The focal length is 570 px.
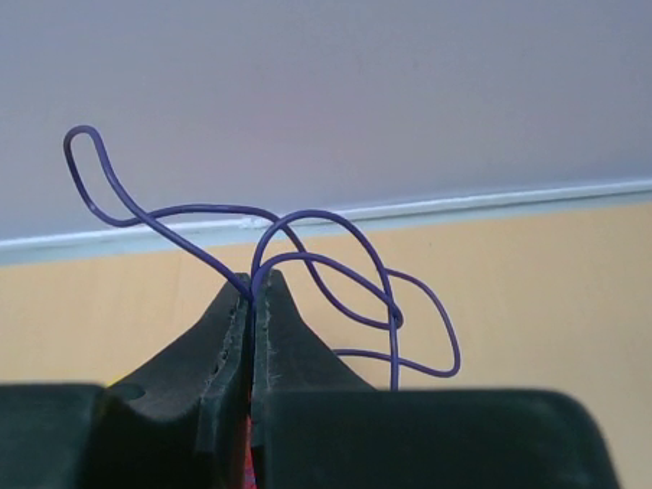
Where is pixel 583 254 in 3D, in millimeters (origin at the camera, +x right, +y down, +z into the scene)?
(233, 8, 539)

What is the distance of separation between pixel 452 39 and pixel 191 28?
0.684ft

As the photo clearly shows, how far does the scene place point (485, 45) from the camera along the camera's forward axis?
463 millimetres

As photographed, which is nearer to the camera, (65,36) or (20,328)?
(65,36)

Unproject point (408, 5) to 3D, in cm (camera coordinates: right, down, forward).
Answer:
(6.3, -18.3, 43.1)

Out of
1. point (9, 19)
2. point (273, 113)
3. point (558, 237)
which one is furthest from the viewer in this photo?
point (558, 237)

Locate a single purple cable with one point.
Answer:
(310, 214)

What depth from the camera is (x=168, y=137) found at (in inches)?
20.48

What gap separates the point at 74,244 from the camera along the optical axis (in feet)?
2.04

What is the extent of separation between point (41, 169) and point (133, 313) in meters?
0.17

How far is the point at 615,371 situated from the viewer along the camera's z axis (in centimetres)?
46.8

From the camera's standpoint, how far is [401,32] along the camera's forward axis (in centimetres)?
44.8

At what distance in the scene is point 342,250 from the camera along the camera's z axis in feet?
1.89

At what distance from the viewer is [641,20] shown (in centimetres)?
45.4

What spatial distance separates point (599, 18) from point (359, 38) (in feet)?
0.61

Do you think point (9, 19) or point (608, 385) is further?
point (608, 385)

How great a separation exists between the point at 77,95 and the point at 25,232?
21.9 centimetres

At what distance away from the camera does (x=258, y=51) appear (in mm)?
453
